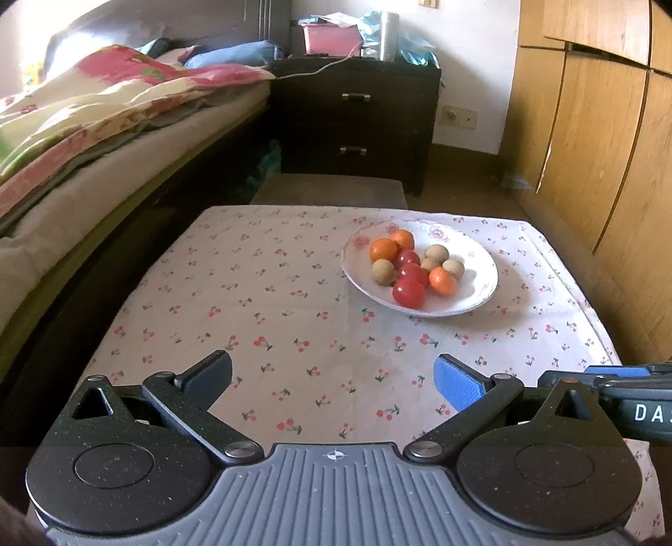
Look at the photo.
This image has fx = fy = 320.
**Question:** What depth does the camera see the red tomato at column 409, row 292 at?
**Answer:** 31.3 cm

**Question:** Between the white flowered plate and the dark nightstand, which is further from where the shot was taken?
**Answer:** The dark nightstand

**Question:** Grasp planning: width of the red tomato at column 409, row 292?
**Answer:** 3.5 cm

